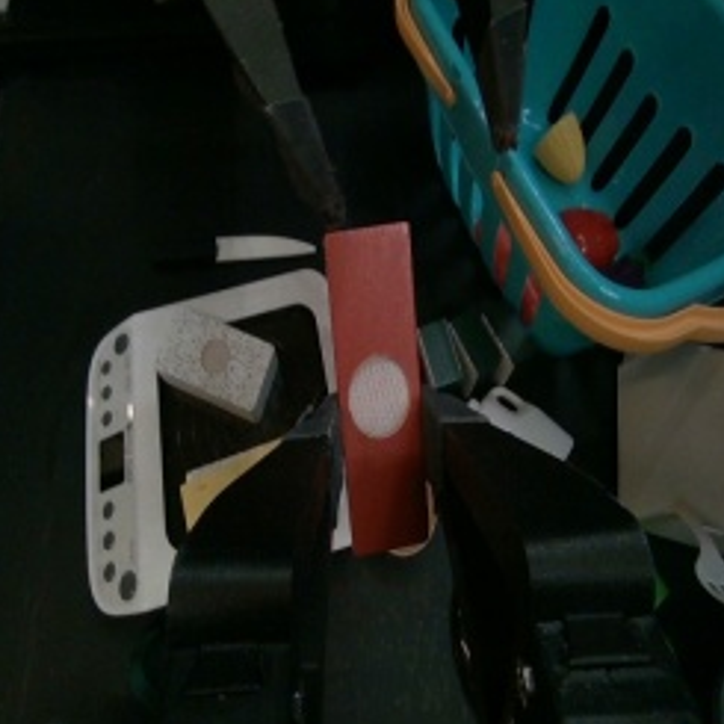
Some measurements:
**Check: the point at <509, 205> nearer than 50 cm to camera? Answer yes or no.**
Yes

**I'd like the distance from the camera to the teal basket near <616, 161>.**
Roughly 36.9 cm.

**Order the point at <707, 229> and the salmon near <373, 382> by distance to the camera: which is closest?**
Pretty sure it's the salmon near <373, 382>.

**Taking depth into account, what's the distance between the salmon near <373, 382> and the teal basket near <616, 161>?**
The distance is about 33.5 cm.

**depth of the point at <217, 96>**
The depth is 45.0 cm.

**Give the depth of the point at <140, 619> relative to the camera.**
Depth: 29.2 cm.

